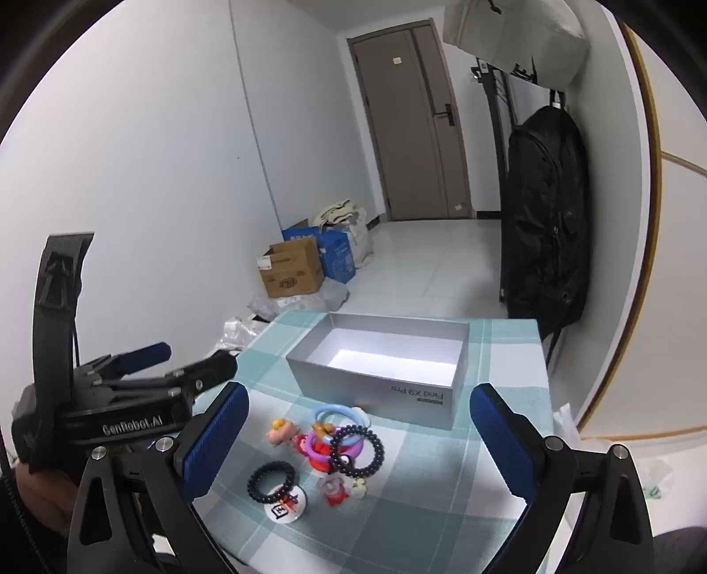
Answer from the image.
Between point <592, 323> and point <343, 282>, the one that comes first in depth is point <592, 323>.
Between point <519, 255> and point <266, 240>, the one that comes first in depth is point <519, 255>.
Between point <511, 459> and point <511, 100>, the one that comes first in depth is point <511, 459>.
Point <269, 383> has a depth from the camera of 349 mm.
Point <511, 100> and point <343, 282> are 1398 mm apart.
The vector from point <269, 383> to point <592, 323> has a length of 554 mm.
